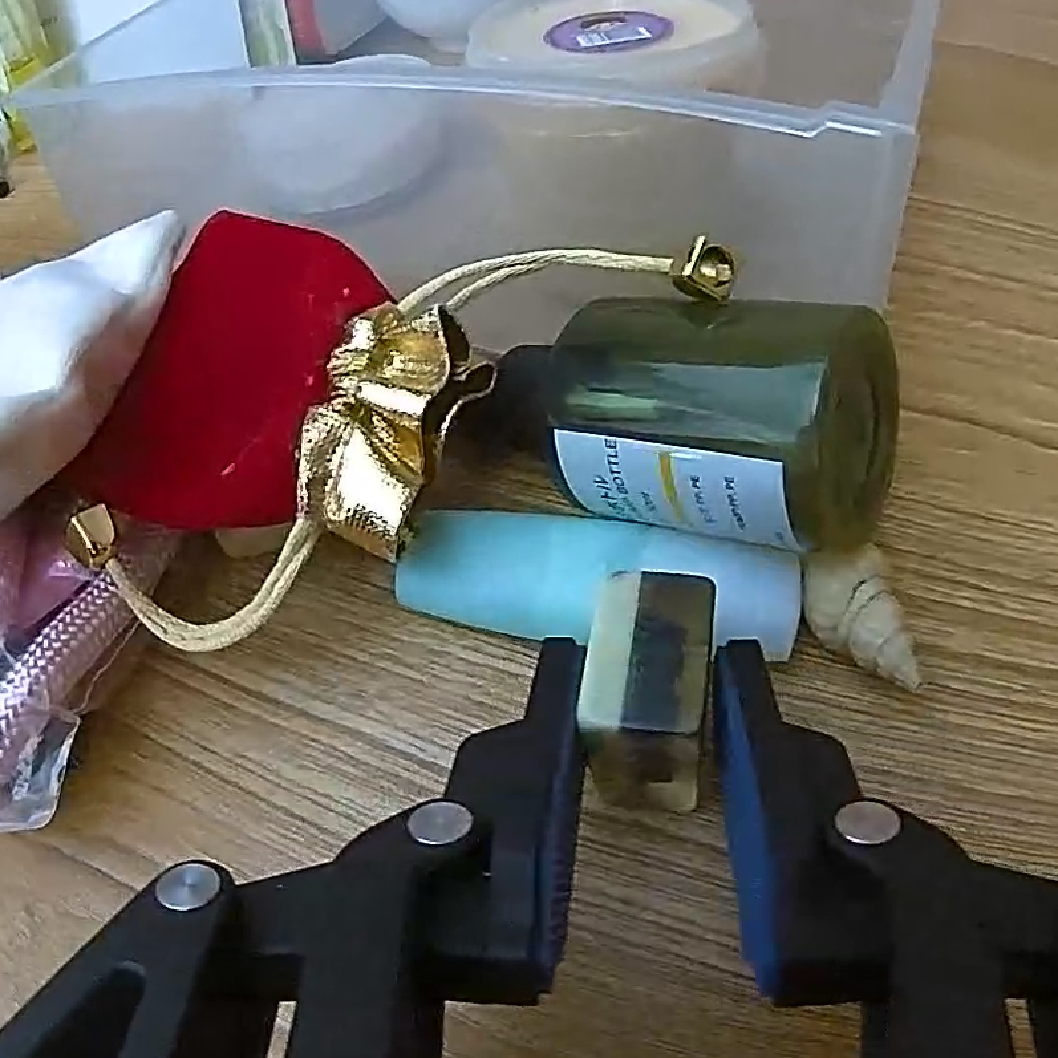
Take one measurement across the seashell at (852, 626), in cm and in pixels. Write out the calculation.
True size ≈ 1.5 cm
Edge pixels: (816, 639), (901, 609)
Size in pixels = sqrt((901 - 816)^2 + (639 - 609)^2) = 90 px
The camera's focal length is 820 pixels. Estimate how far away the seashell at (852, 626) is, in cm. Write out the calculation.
Depth = focal length * true size / size in pixels = 820 * 1.5 / 90 = 13.7 cm
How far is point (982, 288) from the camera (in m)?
0.21
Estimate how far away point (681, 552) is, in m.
0.14
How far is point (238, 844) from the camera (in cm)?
11.8
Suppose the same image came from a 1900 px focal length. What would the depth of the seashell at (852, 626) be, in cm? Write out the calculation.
Depth = focal length * true size / size in pixels = 1900 * 1.5 / 90 = 31.7 cm
